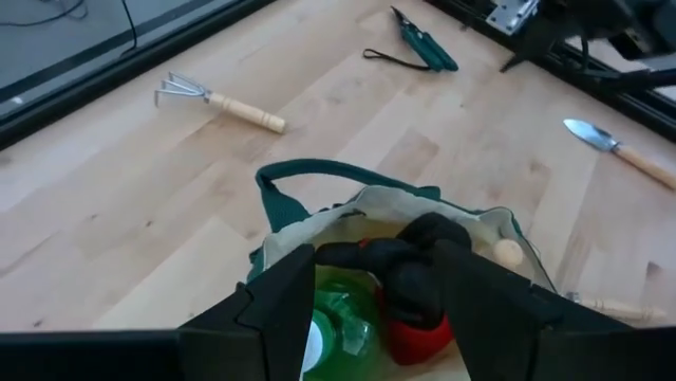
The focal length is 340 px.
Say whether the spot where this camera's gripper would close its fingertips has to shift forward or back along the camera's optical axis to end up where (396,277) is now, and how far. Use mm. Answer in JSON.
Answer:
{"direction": "forward", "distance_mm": 86}

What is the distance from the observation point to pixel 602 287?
0.386 meters

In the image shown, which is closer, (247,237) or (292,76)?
(247,237)

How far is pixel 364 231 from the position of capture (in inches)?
9.42

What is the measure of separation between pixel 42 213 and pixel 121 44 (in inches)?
66.48

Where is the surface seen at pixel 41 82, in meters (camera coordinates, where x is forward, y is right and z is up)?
(1.434, -1.268, 0.473)

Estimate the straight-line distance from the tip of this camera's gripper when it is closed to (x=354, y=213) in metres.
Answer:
0.121

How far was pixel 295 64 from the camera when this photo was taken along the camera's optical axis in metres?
0.483

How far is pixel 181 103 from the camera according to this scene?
16.28 inches

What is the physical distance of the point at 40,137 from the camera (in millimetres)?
357

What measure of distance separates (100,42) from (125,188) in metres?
1.722

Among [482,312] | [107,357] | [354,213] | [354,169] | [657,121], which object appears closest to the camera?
[107,357]

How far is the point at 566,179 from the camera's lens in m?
0.462

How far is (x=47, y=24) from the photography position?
5.257 ft

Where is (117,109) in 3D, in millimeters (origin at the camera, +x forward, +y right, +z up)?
(393, -258, 98)

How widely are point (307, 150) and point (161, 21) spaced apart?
1.871 m

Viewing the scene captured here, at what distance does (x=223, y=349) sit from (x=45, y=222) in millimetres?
374

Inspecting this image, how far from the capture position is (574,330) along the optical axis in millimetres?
54

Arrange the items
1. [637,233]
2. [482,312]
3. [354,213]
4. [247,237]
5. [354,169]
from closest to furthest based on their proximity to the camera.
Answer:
[482,312] < [354,213] < [354,169] < [247,237] < [637,233]

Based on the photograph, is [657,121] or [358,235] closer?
[358,235]

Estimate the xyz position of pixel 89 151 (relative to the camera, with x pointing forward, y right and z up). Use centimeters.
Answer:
(35.9, -26.7, 4.4)

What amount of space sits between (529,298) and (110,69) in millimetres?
481

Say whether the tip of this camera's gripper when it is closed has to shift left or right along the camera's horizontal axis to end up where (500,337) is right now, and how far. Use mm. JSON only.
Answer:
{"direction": "right", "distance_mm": 23}

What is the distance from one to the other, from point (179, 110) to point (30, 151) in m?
0.150

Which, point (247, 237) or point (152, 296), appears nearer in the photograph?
point (152, 296)

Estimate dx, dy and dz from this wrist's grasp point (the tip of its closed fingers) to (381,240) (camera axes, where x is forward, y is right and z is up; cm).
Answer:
(9.8, 1.5, -0.9)

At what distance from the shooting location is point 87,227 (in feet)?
1.048
